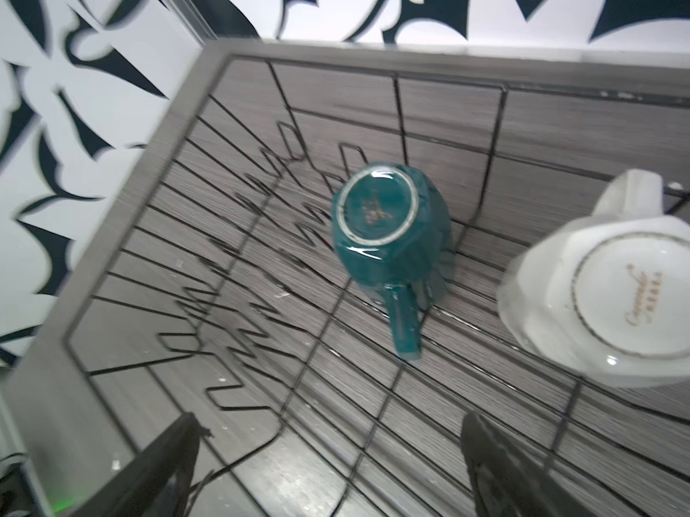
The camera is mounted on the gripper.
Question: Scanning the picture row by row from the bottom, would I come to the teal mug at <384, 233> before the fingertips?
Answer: No.

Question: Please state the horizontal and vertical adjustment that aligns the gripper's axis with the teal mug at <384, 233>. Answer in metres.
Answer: 0.031m right; 0.028m up.

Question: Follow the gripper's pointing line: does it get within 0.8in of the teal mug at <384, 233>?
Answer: No.

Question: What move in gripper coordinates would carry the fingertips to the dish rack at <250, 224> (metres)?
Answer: 0.105m left; 0.047m down; 0.307m forward.

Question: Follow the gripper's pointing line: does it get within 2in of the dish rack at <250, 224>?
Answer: No.

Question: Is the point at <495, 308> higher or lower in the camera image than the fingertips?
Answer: Higher.

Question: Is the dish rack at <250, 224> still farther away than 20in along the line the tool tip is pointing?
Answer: No.

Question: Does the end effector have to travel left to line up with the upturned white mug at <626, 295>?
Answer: No.

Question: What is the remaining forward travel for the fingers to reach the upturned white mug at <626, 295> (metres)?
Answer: 0.034m.

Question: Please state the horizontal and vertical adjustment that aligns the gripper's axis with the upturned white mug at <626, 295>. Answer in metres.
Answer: 0.119m right; 0.024m up.

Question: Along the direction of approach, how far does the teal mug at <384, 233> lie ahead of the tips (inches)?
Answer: 3.5in.

